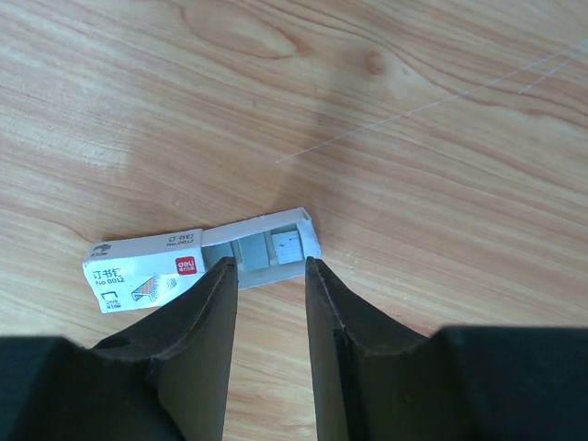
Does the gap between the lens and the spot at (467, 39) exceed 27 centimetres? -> Nope
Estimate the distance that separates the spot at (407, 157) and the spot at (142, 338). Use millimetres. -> It comes to 137 millimetres.
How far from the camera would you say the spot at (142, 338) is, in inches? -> About 2.8 inches.
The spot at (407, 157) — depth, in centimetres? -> Approximately 17.4 centimetres.
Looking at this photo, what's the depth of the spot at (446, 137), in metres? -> I'd say 0.170 metres.
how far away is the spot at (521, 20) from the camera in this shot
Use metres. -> 0.150 metres.
